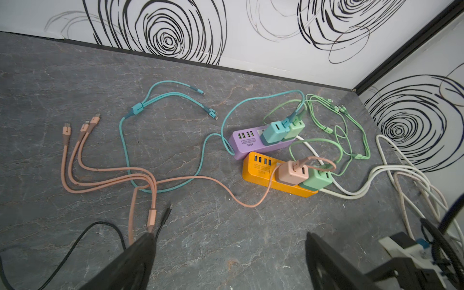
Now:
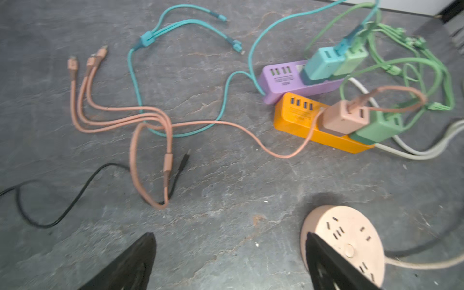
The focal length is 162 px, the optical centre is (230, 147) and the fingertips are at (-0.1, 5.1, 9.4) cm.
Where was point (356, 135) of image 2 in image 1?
[304, 185]
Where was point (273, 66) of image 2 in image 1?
[240, 131]
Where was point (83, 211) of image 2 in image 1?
[64, 274]
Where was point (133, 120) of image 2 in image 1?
[121, 180]
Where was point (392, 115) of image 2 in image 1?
[323, 172]
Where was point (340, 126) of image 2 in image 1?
[290, 179]
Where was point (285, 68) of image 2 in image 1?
[249, 132]
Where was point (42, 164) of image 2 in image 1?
[24, 228]
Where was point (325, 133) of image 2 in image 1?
[281, 184]
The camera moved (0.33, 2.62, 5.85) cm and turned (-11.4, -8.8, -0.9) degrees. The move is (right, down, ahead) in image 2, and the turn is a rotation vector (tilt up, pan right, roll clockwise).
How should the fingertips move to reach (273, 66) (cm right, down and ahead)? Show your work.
Match in image 1: (240, 131)
Lens distortion: small, but non-square pixels can throw off triangulation
Depth ≈ 26.3 cm
Right of the camera ≈ 7.0 cm
Down from the camera ≈ -12.2 cm
Offset = (right, down, depth) − fingertips = (7.0, -12.2, 26.3) − (-0.1, 5.1, 9.4) = (7.1, -17.3, 16.9) cm
Between the fingers? no
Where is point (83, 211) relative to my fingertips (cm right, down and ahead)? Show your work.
Match in image 1: (64, 274)
Lens distortion: small
With the camera's turn undone = (64, 274) rotated by (11.4, 8.8, 0.9) degrees = (121, 216)
Parallax in x = 121 − 83 = 38 px
Pixels from centre = 121 − 230 = -109 px
Depth = (focal length × move right − pixels from centre × move ahead) ÷ parallax = (162 × 0.33 − (-109) × 5.85) ÷ 38 = (53.46 − (-637.65)) ÷ 38 = 691.11 ÷ 38 = 18.2 cm
Right of the camera ≈ -16.5 cm
Down from the camera ≈ 6.7 cm
Offset = (right, down, depth) − fingertips = (-16.5, 6.7, 18.2) − (-0.1, 5.1, 9.4) = (-16.4, 1.6, 8.8) cm
Between the fingers? no
